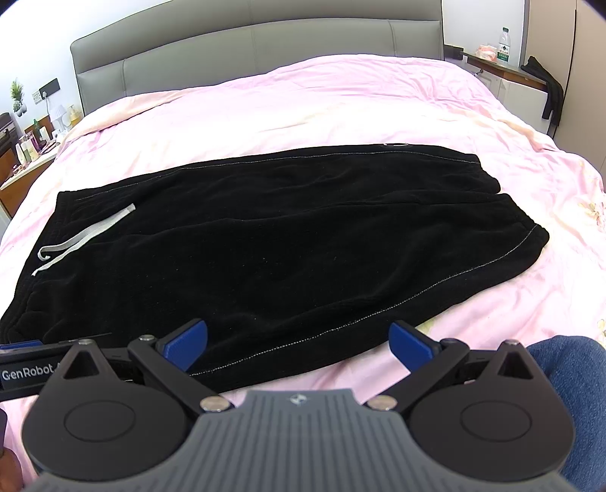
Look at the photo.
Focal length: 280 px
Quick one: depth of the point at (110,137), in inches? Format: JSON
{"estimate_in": 29.1}
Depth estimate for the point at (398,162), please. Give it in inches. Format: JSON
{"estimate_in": 19.6}
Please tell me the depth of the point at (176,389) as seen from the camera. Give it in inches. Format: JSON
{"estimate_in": 2.5}
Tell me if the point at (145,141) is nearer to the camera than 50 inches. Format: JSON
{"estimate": true}
